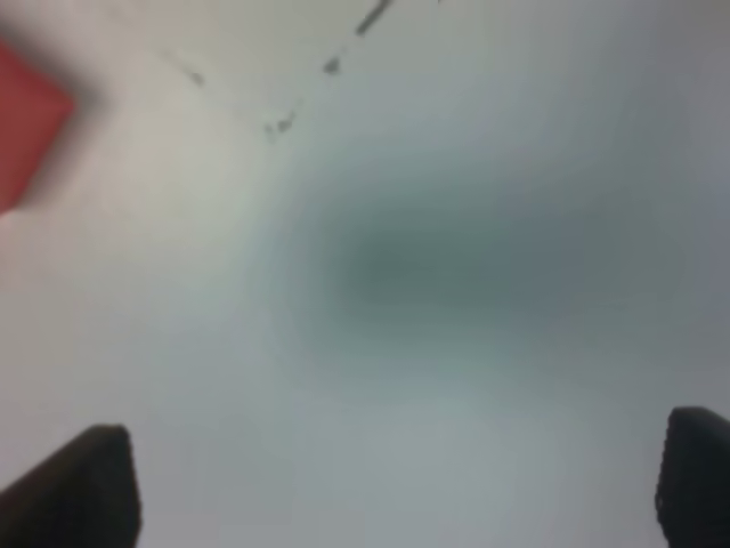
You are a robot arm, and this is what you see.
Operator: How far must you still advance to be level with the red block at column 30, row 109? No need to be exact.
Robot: Approx. 10 centimetres.
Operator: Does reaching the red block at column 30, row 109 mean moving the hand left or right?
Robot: Left!
